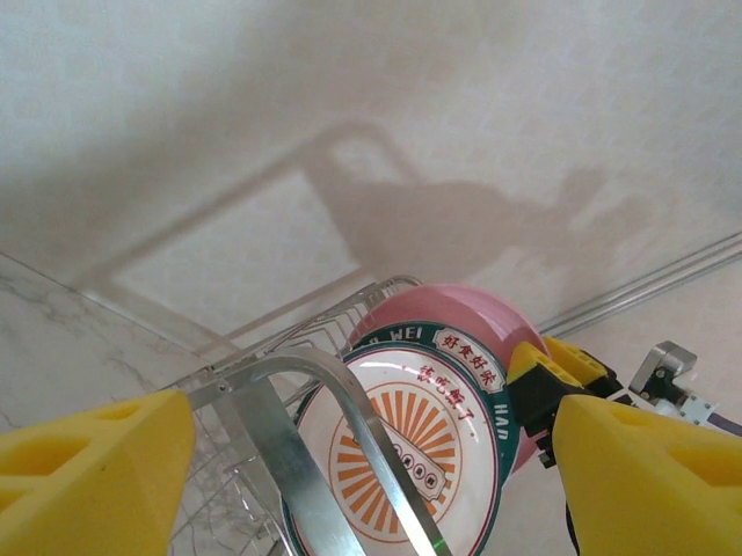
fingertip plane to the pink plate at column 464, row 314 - 27.4 centimeters
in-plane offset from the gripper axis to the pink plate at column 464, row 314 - Right: 8.0 centimeters / down: 16.1 centimeters
